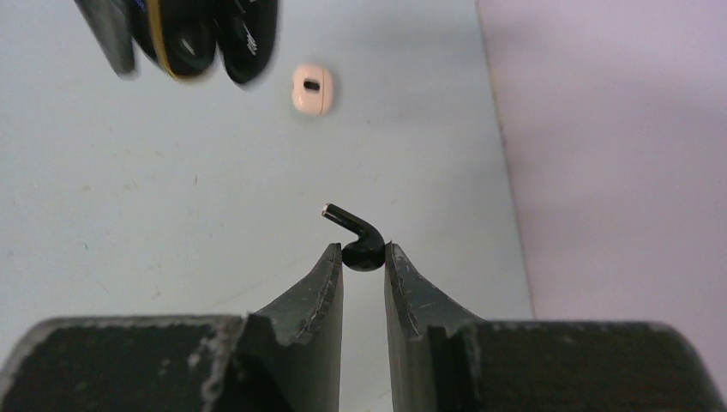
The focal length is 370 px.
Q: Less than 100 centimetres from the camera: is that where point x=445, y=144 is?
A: yes
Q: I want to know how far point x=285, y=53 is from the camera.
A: 40.1 centimetres
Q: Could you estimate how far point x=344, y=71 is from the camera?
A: 44.1 centimetres
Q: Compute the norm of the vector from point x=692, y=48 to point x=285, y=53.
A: 44.3 centimetres
